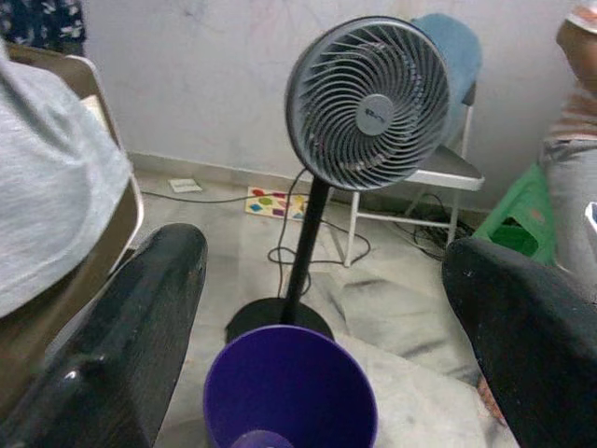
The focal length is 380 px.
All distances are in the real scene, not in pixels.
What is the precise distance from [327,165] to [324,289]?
65.9 centimetres

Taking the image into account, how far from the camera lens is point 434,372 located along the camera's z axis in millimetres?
1035

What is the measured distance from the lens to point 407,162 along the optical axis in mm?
620

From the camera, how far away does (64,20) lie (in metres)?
0.98

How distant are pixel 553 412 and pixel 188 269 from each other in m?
0.07

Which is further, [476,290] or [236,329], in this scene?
[236,329]

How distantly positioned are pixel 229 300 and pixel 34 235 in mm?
850

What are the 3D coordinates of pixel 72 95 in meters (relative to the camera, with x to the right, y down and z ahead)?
(-0.202, -0.112, 0.331)

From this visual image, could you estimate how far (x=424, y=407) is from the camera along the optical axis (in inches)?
37.07

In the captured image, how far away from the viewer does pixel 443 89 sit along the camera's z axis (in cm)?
58.0

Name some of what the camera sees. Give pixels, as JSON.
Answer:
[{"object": "bin", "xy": [288, 387]}]

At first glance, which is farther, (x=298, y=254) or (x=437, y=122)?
(x=298, y=254)

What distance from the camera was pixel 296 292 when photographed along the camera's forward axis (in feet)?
2.89

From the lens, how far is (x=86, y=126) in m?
0.33

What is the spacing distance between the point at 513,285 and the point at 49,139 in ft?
0.96

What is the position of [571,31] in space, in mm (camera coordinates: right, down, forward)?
(636, -453, 897)

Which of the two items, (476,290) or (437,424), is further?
(437,424)

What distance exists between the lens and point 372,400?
60.5 cm
